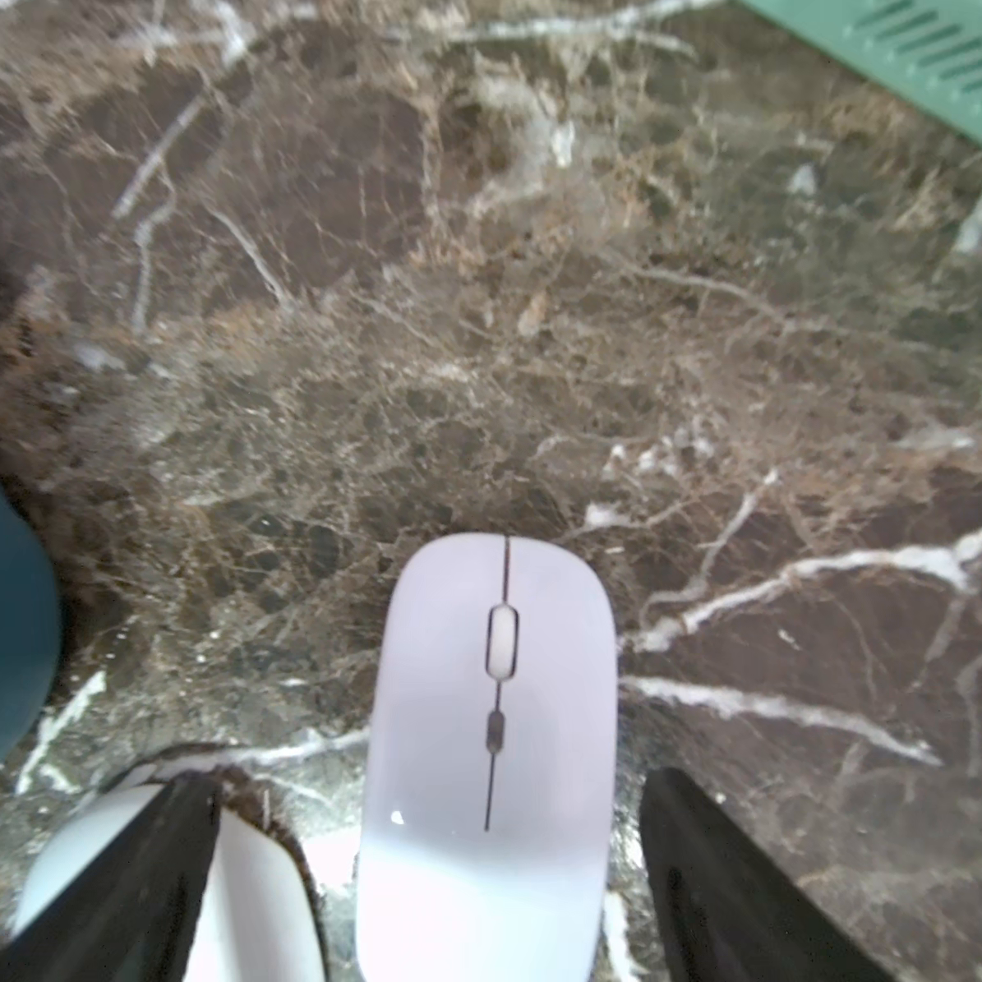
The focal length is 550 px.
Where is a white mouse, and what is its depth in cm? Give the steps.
Position in the image: (488, 822)
Opposite edges: (369, 753), (614, 773)
Apparent span = sqrt((614 - 369)**2 + (773 - 753)**2) = 246 px
Real span ~ 5.6 cm
Distance from the camera = focal length * real span / apparent span = 550 * 5.6 / 246 = 12.5 cm
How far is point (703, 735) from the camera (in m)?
0.15
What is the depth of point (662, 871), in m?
0.09
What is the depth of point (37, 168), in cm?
17.0
